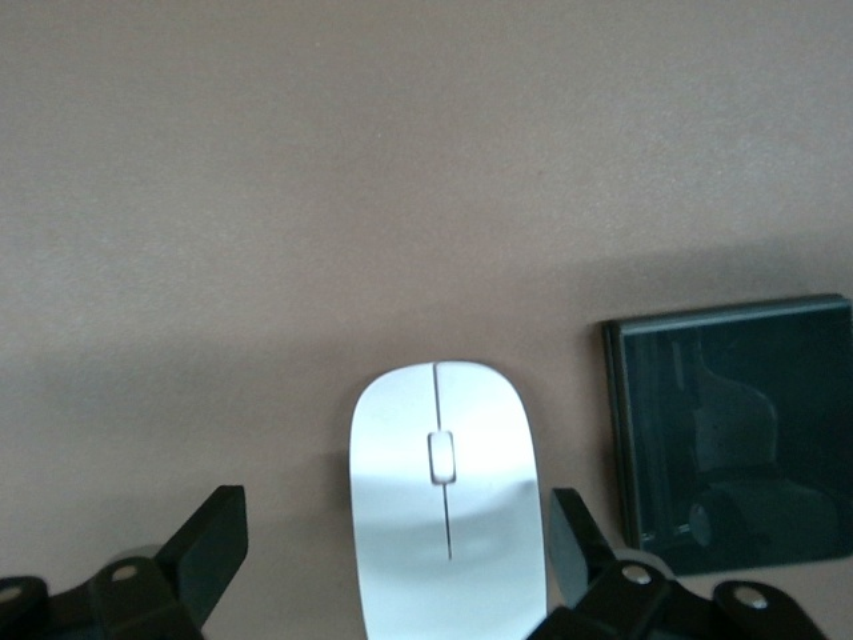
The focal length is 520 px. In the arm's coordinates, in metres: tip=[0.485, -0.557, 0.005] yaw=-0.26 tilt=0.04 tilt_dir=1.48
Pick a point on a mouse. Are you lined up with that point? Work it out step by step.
Mouse: pixel (448, 500)
Spot straight below the gripper: (398, 521)
Error right in the image ≈ 0.016 m
Error up in the image ≈ 0.011 m
Image right, in the arm's axes = (cos(yaw), sin(yaw)) = (cos(-0.26), sin(-0.26)) = (0.966, -0.257)
Image up, in the arm's axes = (-sin(yaw), cos(yaw)) = (0.257, 0.966)
Move = error right × image right + error up × image up = 0.016 × (0.966, -0.257) + 0.011 × (0.257, 0.966) = (0.018, 0.007) m
Target = tip + move = (0.485, -0.557) + (0.018, 0.007) = (0.503, -0.550) m
Distance to move = √(0.018² + 0.007²) = 0.019 m
Lined up (within 0.02 m)? 0.019 < 0.02, so yes
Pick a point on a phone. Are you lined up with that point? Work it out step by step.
Phone: pixel (733, 430)
Spot straight below the gripper: (398, 521)
Error right in the image ≈ 0.106 m
Error up in the image ≈ 0.028 m
Image right, in the arm's axes = (cos(yaw), sin(yaw)) = (cos(-0.26), sin(-0.26)) = (0.966, -0.257)
Image up, in the arm's axes = (-sin(yaw), cos(yaw)) = (0.257, 0.966)
Move = error right × image right + error up × image up = 0.106 × (0.966, -0.257) + 0.028 × (0.257, 0.966) = (0.110, 0.000) m
Target = tip + move = (0.485, -0.557) + (0.110, 0.000) = (0.595, -0.557) m
Distance to move = √(0.110² + 0.000²) = 0.110 m
Lined up (within 0.02 m)? 0.110 ≥ 0.02, so no
